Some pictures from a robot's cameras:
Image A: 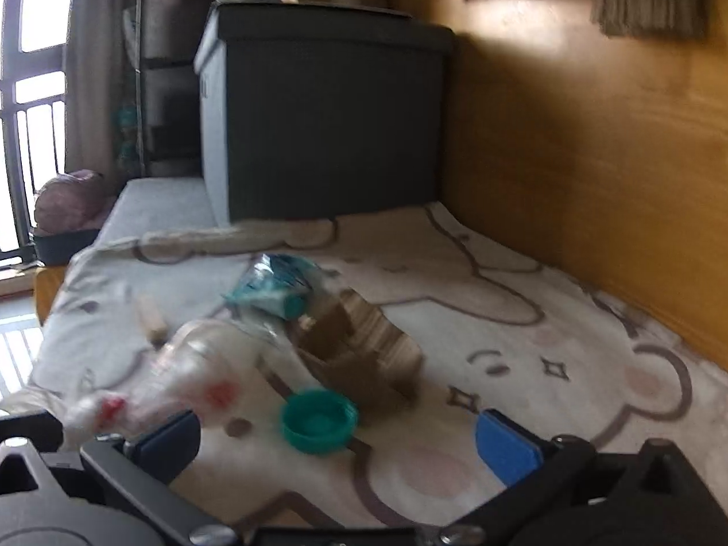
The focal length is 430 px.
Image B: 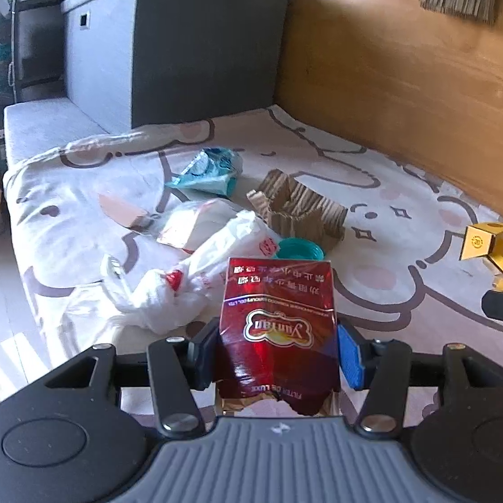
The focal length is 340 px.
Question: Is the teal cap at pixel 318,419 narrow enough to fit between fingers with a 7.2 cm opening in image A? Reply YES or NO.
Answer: YES

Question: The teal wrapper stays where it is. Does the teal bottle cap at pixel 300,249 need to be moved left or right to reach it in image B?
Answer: Left

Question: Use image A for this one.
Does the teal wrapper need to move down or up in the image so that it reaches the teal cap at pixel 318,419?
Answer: Down

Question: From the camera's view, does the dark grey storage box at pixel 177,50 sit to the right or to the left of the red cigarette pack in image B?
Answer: Left

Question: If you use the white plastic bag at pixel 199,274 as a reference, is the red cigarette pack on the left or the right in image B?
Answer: Right

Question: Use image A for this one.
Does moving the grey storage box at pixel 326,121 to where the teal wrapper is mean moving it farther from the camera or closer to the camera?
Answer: Closer

